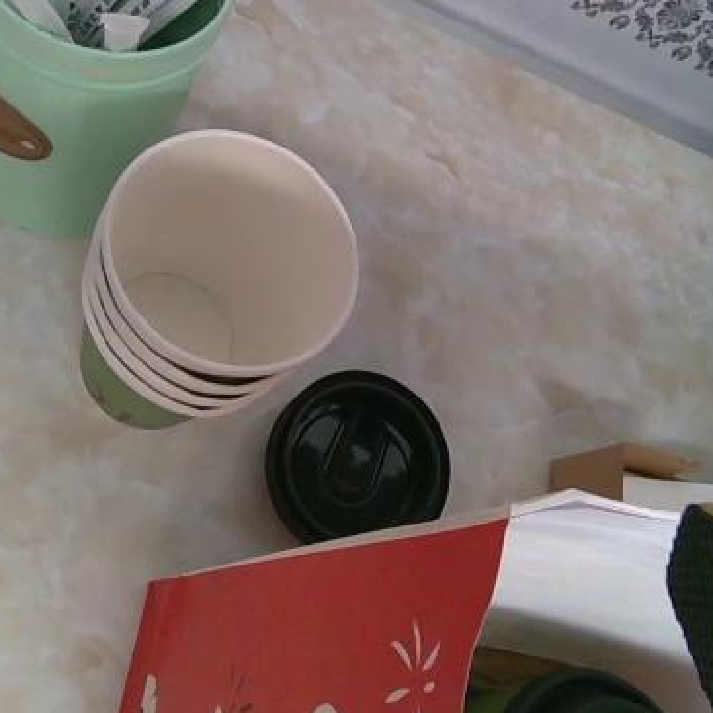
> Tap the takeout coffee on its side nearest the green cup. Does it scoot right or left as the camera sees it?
right
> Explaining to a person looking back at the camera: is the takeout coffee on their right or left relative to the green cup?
left
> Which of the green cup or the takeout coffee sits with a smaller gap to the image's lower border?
the takeout coffee
